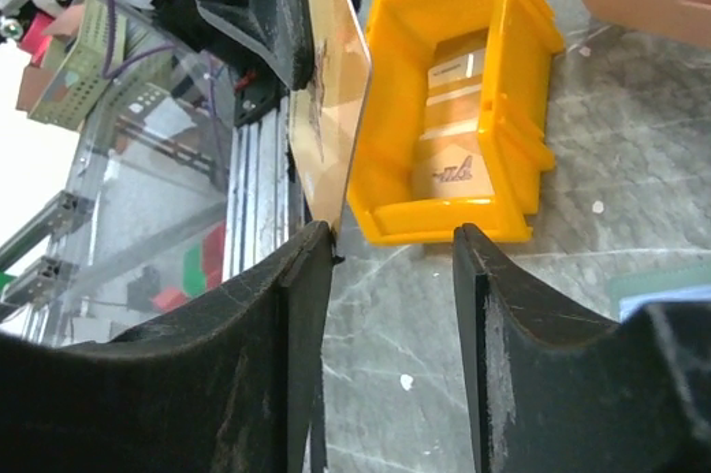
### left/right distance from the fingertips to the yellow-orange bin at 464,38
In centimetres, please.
4.1 cm to the right.

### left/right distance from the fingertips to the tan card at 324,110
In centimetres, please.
1.8 cm to the left.

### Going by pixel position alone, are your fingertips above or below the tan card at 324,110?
Below.

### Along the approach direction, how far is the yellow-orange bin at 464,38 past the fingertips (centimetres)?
25.2 cm.

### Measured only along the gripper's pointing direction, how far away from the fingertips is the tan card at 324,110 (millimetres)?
12 mm.

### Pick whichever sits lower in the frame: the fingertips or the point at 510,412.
The point at 510,412.

